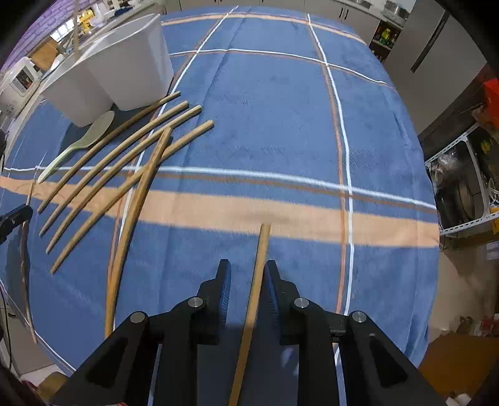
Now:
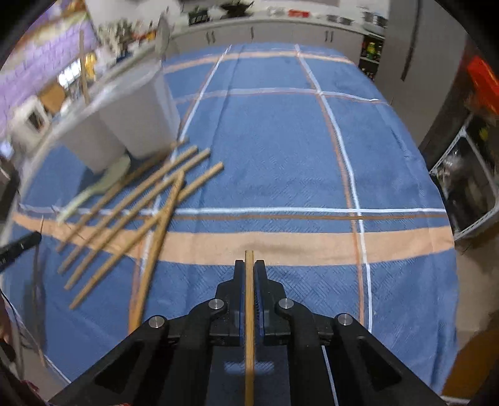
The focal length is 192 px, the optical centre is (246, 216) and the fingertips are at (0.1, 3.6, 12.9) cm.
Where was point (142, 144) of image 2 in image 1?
[130, 97]
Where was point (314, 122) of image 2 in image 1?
[315, 92]
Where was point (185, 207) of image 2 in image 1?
[169, 164]
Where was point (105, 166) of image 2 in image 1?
[90, 122]
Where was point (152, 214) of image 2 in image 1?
[134, 171]
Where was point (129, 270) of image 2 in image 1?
[108, 231]
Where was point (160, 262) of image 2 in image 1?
[141, 222]
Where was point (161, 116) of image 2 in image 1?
[153, 69]
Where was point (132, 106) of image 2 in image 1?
[121, 58]
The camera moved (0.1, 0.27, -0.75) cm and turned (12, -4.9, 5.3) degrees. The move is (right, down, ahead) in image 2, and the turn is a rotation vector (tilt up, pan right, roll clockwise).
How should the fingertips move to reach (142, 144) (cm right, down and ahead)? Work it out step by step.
In image 1: (130, 97)
Lens distortion: too large to triangulate
Depth ≈ 18.7 cm
Right of the camera ≈ -12.0 cm
Down from the camera ≈ -8.3 cm
From the fingertips = (right, down, depth) − fingertips = (-12.0, -8.3, 18.7) − (0.1, 3.6, 12.9) = (-12.1, -11.9, 5.8) cm
Is that point where the fingertips would close? no
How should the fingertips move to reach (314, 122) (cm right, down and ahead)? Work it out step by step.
In image 1: (315, 92)
Lens distortion: too large to triangulate
Depth ≈ 20.0 cm
Right of the camera ≈ 8.2 cm
Down from the camera ≈ -11.2 cm
From the fingertips = (right, down, depth) − fingertips = (8.2, -11.2, 20.0) − (0.1, 3.6, 12.9) = (8.1, -14.8, 7.1) cm
Is that point where the fingertips would close? no
